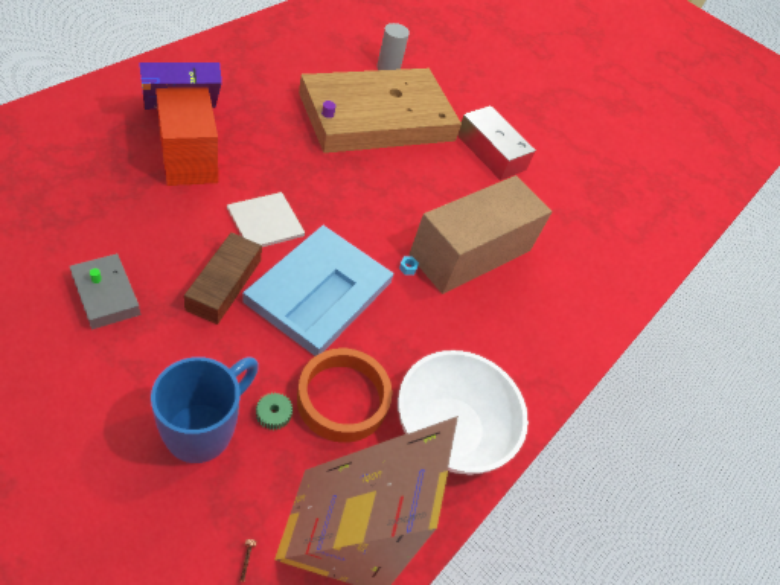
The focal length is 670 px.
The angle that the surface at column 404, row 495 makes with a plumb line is 28°.
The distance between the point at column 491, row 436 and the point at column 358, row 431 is 137 millimeters.
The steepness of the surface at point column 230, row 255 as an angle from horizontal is 0°.
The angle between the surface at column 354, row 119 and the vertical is 90°.
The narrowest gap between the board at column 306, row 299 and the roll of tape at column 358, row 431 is 8 millimeters.
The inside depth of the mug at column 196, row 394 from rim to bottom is 74 millimeters.
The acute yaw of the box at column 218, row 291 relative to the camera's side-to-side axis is 70°.
